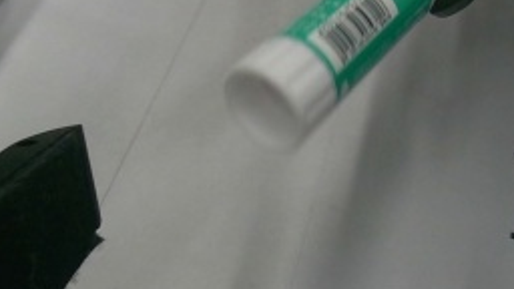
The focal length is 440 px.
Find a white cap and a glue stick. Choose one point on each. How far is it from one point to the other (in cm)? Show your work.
White cap: pixel (280, 85), depth ≈ 10.6 cm
Glue stick: pixel (302, 71), depth ≈ 10.7 cm
Gap across the image ≈ 0.7 cm
Depth gap = 10.7 - 10.6 = 0.1 cm
Total distance = sqrt(gap across the image^2 + depth gap^2) = sqrt(0.7^2 + 0.1^2) = 0.7 cm
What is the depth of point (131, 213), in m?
0.196
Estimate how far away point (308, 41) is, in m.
0.110
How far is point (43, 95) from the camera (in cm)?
21.9
